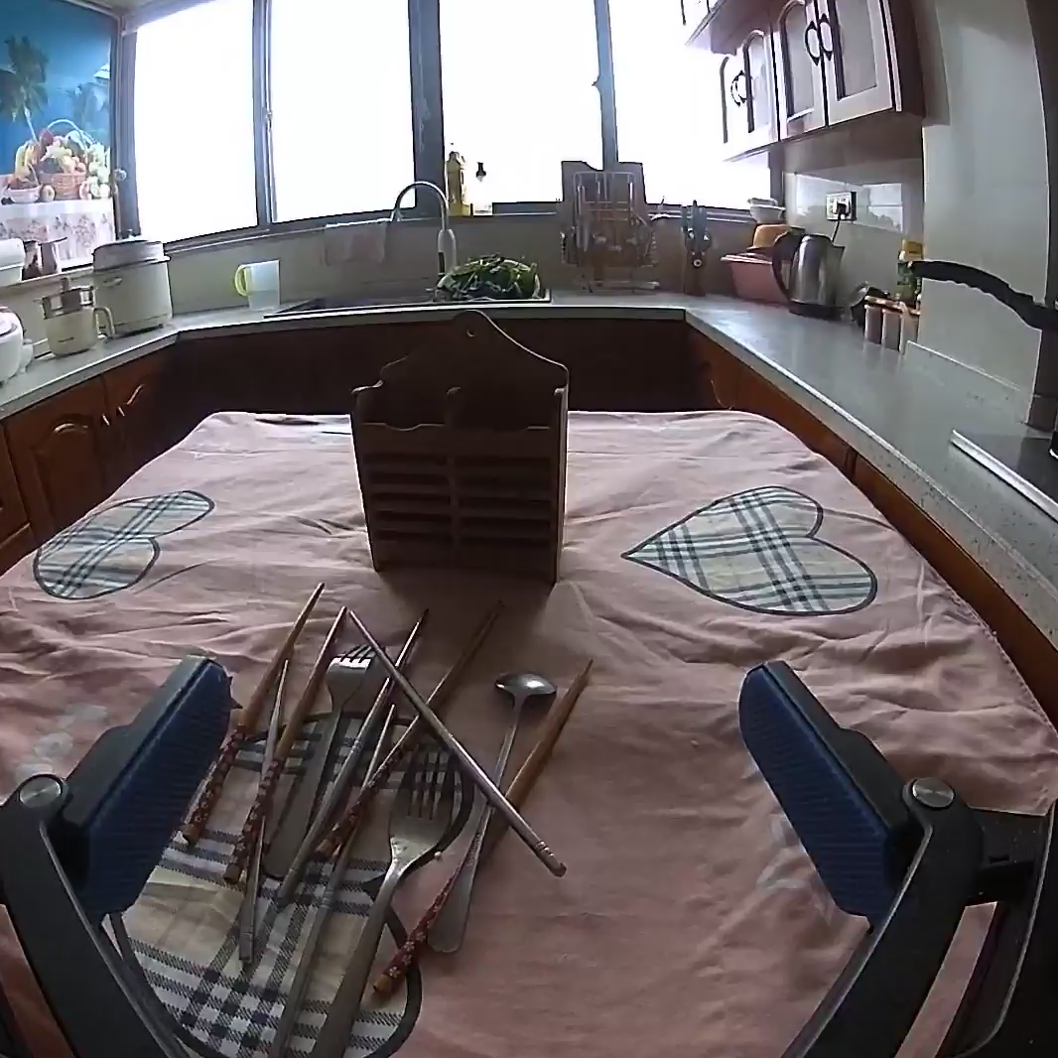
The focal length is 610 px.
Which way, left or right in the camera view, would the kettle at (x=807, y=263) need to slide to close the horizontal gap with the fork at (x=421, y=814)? Left
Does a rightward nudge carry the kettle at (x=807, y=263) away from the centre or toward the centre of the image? Away from the centre
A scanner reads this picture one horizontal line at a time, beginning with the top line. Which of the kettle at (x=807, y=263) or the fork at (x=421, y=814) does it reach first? The kettle
